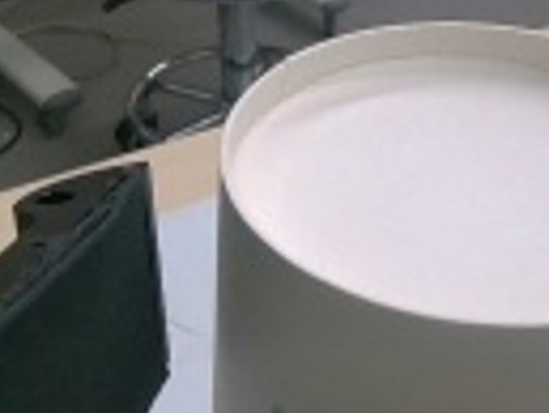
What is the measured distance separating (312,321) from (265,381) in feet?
0.04

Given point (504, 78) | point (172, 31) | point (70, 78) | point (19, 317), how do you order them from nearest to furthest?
point (19, 317), point (504, 78), point (70, 78), point (172, 31)

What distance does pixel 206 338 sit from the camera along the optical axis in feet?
1.11

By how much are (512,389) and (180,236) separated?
1.019ft

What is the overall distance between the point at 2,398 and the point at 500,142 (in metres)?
0.06

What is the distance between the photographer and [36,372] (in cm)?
7.9

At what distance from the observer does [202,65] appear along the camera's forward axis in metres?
1.64

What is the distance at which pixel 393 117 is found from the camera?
0.352 ft

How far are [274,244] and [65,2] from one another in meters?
1.96

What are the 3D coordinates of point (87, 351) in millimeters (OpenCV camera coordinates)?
(-16, 13, 88)

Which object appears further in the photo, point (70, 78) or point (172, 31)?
point (172, 31)

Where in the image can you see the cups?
(466, 376)

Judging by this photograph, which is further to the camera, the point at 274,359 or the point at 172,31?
the point at 172,31

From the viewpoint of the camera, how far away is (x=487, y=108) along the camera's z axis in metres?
0.11

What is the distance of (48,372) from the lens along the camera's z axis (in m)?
0.08

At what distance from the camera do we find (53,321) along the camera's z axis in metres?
0.08

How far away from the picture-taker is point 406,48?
0.12 metres

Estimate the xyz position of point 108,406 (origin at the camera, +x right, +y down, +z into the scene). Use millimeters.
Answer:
(-15, 19, 92)
